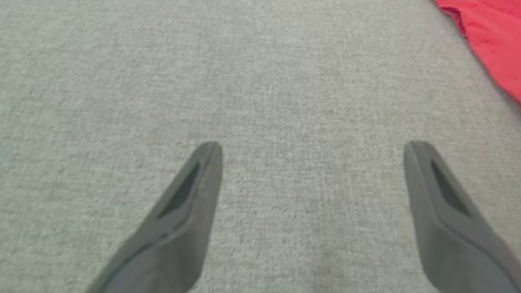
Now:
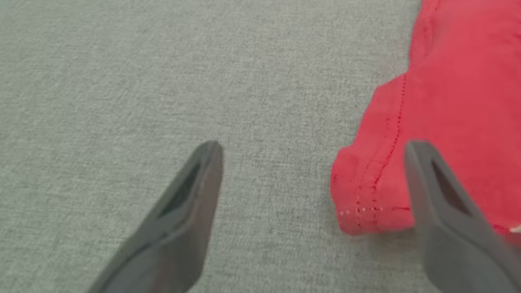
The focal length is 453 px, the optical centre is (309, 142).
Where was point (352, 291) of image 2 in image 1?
[136, 221]
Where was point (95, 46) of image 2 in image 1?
out of view
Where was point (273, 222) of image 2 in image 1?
[66, 164]
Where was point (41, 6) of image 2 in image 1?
out of view
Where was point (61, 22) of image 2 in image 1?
out of view
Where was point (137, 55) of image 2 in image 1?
out of view
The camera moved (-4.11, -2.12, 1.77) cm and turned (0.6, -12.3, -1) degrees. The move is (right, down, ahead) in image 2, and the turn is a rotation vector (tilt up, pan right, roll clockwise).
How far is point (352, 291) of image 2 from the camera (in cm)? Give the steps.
Same point in image 1: (136, 221)
Lens distortion: small
Without the rotation = (136, 221) rotated by (-0.6, 12.3, 1) degrees = (239, 219)
Parallax in x = 239 - 352 = -113 px
Pixels from centre = 239 - 309 = -70 px
Depth = (focal length · move right - pixels from centre · move ahead) / parallax = (453 · (-4.11) - (-70) · 1.77) / (-113) = (-1861.83 - (-123.9)) / (-113) = -1737.93 / (-113) = 15.4 cm
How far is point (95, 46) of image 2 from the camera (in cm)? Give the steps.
Same point in image 1: out of view, so can't triangulate
Estimated depth ≈ 25.9 cm
